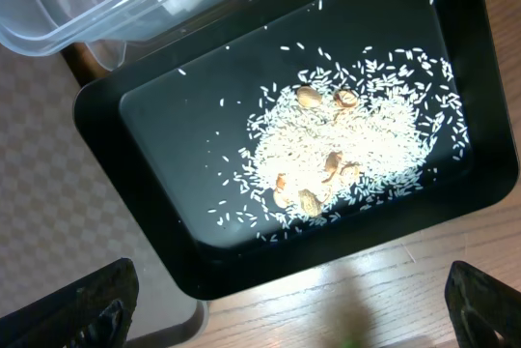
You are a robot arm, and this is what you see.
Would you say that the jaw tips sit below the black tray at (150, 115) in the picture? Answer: yes
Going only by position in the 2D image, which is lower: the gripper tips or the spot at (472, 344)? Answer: the spot at (472, 344)
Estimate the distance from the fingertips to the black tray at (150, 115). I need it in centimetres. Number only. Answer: 20.4
